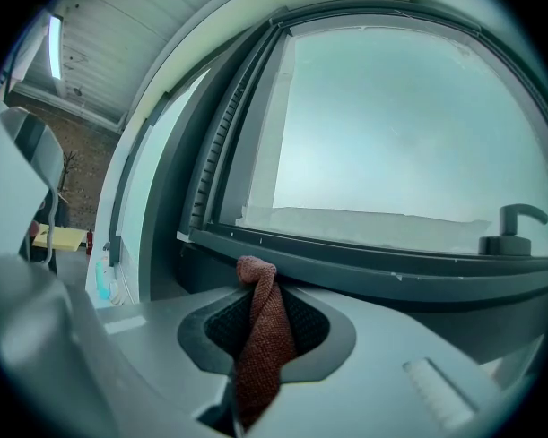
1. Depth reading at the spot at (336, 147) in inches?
7.4 in
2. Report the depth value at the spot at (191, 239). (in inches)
6.0 in
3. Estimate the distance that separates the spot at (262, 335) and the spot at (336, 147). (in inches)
9.8 in
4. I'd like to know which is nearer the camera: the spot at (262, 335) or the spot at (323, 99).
The spot at (262, 335)
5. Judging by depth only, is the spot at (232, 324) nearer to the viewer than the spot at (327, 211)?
Yes
